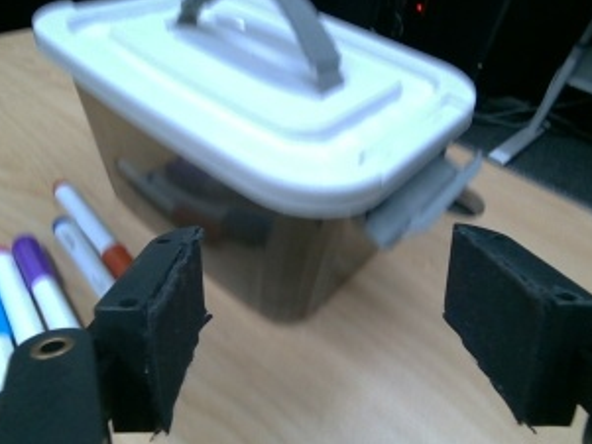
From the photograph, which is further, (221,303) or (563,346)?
(221,303)

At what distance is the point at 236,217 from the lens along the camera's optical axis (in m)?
0.22

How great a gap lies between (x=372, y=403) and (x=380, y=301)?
0.07m

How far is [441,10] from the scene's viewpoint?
1.91 meters

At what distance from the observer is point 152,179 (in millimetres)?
269

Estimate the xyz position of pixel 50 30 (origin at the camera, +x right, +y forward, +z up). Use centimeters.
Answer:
(-14.1, 24.2, 11.0)

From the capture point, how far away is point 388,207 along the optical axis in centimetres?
20.7

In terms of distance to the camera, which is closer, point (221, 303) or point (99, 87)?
point (99, 87)

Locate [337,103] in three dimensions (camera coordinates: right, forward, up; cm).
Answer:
(2.1, 22.0, 6.1)

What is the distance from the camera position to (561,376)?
69 mm

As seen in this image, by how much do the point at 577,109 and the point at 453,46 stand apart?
626mm

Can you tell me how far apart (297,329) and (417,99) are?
6.15 inches

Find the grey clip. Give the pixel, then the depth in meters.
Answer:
(419, 199), 0.217 meters

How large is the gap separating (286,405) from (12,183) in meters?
0.28

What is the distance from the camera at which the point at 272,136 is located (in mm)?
197

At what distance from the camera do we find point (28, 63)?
1.583 ft

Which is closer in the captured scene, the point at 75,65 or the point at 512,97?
the point at 75,65

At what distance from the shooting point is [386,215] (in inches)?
8.06
